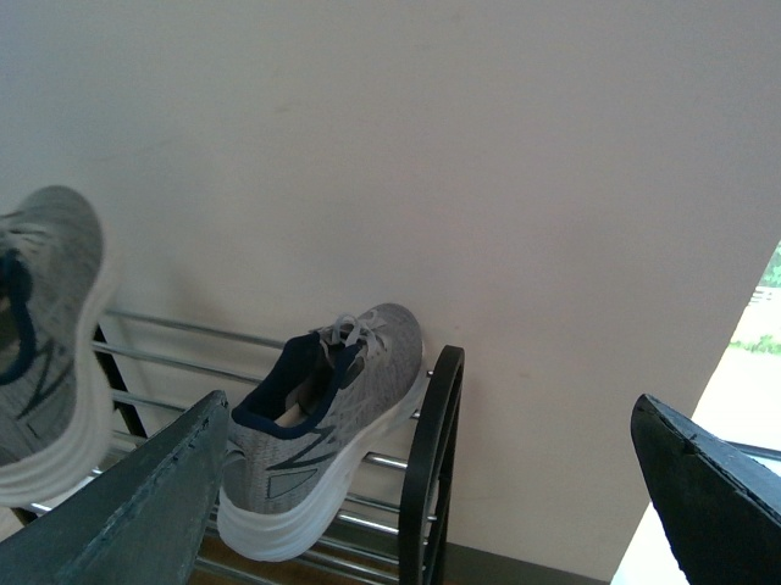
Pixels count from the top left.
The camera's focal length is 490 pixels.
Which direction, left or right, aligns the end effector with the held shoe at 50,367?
Left

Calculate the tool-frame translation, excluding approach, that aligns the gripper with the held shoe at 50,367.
Left 9.3 in and down 5.2 in

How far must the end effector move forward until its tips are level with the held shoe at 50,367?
7.1 in

